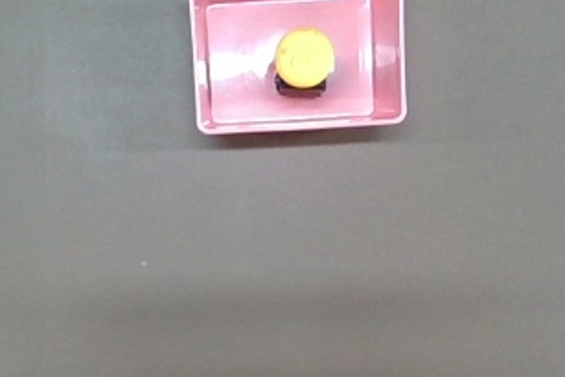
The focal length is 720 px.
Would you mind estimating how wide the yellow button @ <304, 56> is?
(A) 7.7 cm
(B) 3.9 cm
B
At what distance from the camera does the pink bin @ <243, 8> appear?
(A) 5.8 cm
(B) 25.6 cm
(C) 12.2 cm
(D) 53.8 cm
D
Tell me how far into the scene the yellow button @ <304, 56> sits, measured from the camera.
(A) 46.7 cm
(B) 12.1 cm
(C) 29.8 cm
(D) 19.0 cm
A
